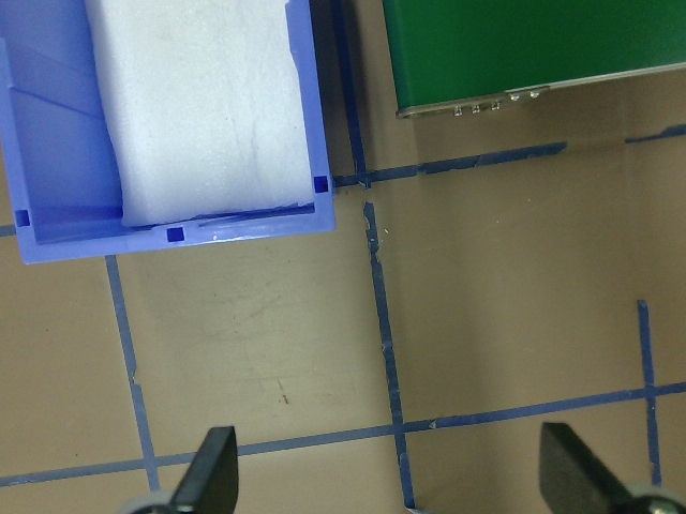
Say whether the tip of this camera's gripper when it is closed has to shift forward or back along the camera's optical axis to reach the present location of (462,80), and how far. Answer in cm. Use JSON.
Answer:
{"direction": "forward", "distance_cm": 20.8}

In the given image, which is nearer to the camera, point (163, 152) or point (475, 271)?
point (163, 152)

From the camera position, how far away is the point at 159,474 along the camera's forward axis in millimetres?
478

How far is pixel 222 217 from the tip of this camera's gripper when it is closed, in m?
0.26

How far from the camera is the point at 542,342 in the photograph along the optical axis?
0.46 metres

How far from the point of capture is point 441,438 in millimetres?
474

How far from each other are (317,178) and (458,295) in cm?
21.1

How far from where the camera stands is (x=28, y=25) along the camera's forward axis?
0.33 m

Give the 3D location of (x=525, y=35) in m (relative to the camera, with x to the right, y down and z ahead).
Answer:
(0.132, -0.165, 0.365)

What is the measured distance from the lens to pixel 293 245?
45.3 cm

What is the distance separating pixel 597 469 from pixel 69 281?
462mm

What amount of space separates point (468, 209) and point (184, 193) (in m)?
0.25

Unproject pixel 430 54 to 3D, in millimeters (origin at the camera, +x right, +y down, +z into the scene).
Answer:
(62, -151, 366)

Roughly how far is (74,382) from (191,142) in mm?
254

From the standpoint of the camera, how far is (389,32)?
372 millimetres

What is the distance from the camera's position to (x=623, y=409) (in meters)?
0.47

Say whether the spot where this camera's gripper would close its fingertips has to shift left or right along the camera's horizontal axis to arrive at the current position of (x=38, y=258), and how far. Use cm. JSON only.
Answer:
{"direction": "left", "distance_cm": 20.6}

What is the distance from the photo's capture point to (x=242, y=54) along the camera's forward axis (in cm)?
40.4

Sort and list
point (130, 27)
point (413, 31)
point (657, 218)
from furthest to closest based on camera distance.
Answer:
point (657, 218), point (130, 27), point (413, 31)

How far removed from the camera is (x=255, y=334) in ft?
1.52

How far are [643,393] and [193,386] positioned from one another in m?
0.43

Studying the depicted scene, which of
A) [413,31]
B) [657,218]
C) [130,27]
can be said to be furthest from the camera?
[657,218]

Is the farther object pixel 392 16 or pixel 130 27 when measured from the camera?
pixel 130 27

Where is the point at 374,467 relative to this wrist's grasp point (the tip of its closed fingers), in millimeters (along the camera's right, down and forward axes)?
(15, 143, 317)

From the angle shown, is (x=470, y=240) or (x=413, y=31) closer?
(x=413, y=31)

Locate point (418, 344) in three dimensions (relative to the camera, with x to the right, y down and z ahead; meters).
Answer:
(0.068, 0.080, 0.464)

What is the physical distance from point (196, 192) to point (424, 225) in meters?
0.20
